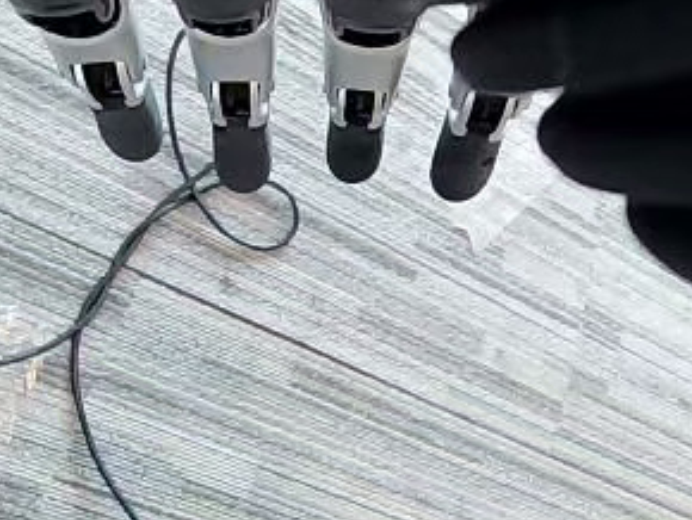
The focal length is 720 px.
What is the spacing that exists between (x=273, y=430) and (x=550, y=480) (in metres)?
0.310

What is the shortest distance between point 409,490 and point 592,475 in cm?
22.4

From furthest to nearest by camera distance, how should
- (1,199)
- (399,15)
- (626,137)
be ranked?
(1,199) > (399,15) > (626,137)

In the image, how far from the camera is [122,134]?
0.569 feet

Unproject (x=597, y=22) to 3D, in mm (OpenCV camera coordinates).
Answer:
(23, -22, 65)

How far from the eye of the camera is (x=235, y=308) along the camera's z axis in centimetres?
65.2

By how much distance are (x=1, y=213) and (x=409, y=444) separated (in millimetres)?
417

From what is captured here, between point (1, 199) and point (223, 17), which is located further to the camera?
point (1, 199)

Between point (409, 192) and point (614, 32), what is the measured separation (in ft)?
2.177

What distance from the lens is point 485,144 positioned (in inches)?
7.16

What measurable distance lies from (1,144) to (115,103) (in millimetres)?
489

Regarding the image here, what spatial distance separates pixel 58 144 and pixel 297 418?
314 mm

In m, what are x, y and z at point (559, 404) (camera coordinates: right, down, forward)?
(0.229, 0.154, 0.777)

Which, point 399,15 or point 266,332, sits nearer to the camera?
point 399,15

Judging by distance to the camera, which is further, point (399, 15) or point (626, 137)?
point (399, 15)

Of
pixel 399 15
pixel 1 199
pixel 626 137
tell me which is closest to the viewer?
pixel 626 137

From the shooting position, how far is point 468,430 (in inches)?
28.86

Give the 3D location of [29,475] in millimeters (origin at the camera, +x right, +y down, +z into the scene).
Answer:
(-245, 167, 580)

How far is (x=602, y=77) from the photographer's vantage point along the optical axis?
6.8 centimetres

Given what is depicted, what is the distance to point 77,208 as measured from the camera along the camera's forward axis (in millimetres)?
611

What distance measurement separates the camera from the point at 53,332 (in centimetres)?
59.7

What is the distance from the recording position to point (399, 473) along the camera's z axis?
70.2 cm

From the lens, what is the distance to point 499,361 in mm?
753
